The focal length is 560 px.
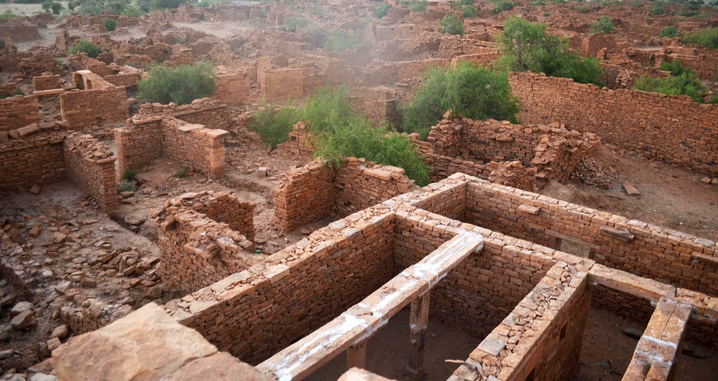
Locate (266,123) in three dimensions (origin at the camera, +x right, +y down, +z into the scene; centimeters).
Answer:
(-261, -189, 1574)

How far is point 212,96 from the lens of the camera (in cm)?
1852

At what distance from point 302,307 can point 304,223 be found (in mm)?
4084

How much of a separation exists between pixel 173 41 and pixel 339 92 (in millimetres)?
18070

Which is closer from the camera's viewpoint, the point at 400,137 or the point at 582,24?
the point at 400,137

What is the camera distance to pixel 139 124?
45.0 ft

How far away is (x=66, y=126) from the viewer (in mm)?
13578

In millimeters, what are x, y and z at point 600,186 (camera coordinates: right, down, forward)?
(6035, -90, 13898)

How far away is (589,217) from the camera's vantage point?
8.64 m

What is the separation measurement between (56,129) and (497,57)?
16.2 m

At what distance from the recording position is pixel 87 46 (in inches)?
1017

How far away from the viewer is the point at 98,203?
39.3ft

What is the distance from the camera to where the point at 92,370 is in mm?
3482

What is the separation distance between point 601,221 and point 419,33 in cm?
2509

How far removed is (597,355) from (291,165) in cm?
810

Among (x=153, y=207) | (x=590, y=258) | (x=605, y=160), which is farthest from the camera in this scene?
(x=605, y=160)

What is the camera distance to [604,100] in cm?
1700

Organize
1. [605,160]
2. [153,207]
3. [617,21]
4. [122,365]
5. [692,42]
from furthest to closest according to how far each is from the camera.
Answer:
[617,21], [692,42], [605,160], [153,207], [122,365]

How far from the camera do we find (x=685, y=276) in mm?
8008

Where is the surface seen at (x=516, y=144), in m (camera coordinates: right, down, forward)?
(4.03, -1.17, 14.23)

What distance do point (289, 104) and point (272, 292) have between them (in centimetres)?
1110

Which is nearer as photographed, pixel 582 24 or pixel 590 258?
pixel 590 258

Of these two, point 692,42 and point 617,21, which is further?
point 617,21
